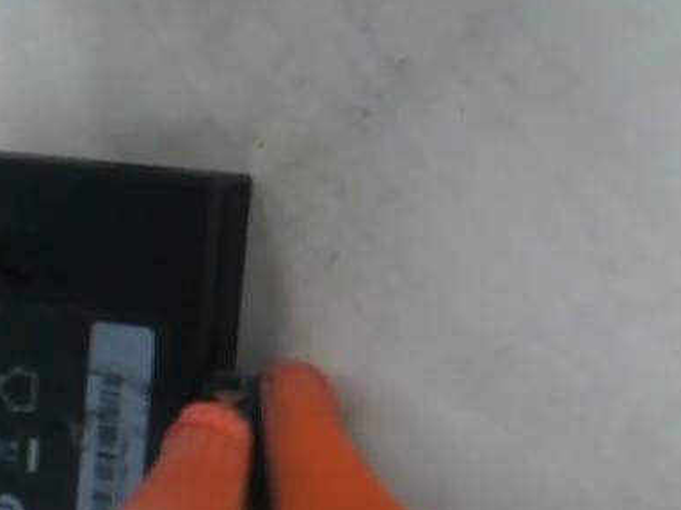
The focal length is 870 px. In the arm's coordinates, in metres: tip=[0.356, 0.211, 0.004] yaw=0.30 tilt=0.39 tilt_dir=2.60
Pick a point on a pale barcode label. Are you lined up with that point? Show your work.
Pale barcode label: pixel (121, 416)
Going straight down, the gripper lands at: (289, 394)
Error right in the picture: about -0.014 m
Error up in the picture: about 0.005 m, ignoring height (the point only appears below the landing spot because of the viewpoint)
Picture right, in the arm's axes = (cos(yaw), sin(yaw)) = (cos(0.30), sin(0.30)) = (0.955, 0.296)
Picture up, in the arm's axes = (-sin(yaw), cos(yaw)) = (-0.296, 0.955)
Move = error right * picture right + error up * picture up = -0.014 * (0.955, 0.296) + 0.005 * (-0.296, 0.955) = (-0.015, 0.001) m
New position = tip + move = (0.356, 0.211) + (-0.015, 0.001) = (0.341, 0.212) m
Distance to move = sqrt((-0.015)^2 + 0.001^2) = 0.015 m
Lined up (within 0.02 m)? 0.015 < 0.02, so yes
